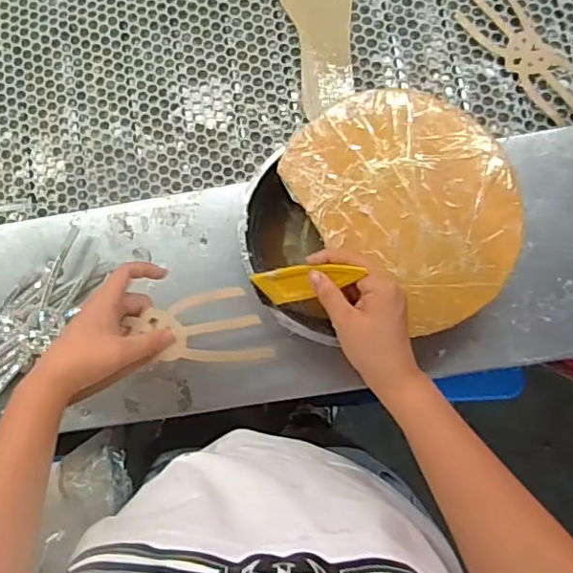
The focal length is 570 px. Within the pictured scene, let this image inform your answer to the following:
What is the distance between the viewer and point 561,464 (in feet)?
4.453

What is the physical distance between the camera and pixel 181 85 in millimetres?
679

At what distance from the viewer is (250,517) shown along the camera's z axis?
14.22 inches

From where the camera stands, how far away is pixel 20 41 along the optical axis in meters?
0.676

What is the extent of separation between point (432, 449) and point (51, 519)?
37.1cm

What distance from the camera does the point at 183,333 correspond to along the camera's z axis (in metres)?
0.531

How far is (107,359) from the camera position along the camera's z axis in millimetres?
480

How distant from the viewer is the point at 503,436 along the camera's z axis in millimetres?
1365

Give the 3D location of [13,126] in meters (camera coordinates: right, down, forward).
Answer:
(-0.343, -0.201, 0.670)

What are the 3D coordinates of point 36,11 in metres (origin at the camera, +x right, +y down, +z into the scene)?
(-0.322, -0.354, 0.676)

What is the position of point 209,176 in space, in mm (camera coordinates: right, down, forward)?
(-95, -135, 674)

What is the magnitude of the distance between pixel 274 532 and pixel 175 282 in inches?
13.67

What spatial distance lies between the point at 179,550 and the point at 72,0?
0.665 metres

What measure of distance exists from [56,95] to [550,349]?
63.3 cm

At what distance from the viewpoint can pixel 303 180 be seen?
0.575 m

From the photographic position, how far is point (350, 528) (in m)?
0.348

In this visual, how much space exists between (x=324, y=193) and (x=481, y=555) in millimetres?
327

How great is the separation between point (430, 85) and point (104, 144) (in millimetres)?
400
